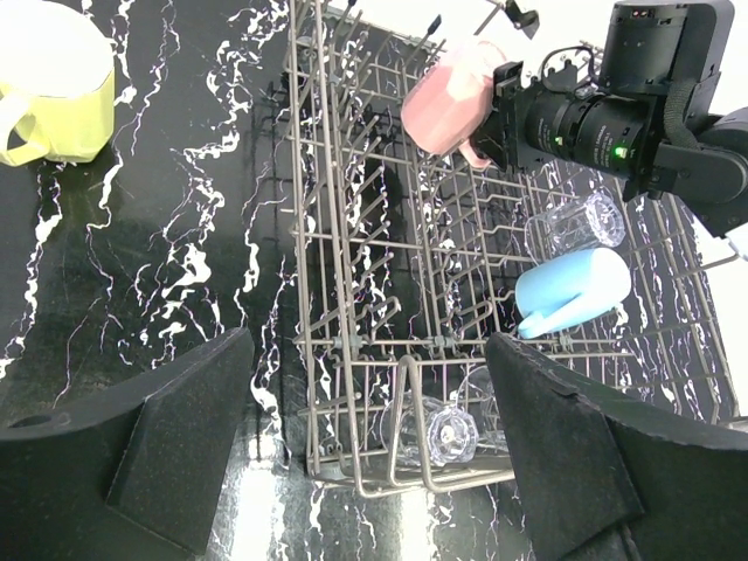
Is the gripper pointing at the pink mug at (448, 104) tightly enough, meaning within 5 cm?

No

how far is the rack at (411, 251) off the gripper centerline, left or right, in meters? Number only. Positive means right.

0.044

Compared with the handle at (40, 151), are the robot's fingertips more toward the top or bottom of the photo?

Bottom

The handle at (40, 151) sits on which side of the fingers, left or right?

left

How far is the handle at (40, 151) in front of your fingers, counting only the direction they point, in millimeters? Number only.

239

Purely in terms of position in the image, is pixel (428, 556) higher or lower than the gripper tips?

Lower

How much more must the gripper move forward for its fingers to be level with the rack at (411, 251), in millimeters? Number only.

308

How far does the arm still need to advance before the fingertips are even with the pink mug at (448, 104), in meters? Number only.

0.327

